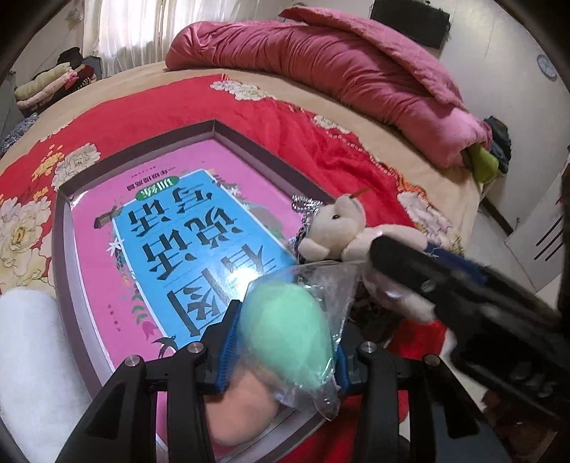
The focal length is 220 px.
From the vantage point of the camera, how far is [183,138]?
0.236 m

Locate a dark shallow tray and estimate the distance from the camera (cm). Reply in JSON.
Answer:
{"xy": [213, 126], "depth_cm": 25.3}

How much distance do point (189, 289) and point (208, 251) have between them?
3.4 centimetres

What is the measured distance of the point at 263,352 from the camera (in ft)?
0.268

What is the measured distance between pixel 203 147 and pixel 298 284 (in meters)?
0.233

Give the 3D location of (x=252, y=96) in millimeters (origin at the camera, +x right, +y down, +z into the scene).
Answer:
(-69, -344, 404)

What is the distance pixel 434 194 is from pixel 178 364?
401 millimetres

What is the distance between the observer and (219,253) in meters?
0.166

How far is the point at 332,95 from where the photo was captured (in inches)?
20.82

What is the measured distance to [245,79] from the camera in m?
0.541

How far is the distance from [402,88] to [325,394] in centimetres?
58.7

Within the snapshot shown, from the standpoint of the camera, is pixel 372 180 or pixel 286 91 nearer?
pixel 372 180

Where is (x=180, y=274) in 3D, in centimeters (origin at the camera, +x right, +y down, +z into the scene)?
(-7.6, 1.9, 14.9)

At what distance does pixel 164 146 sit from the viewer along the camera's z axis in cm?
22.4

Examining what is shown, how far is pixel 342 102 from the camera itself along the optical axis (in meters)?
0.507

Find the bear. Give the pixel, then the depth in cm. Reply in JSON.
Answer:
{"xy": [338, 228], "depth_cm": 12.6}

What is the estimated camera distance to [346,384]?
0.063 meters

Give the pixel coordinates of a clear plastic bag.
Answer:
(288, 331)

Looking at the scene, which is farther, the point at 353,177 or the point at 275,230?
the point at 353,177

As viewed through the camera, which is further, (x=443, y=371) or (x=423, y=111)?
(x=423, y=111)
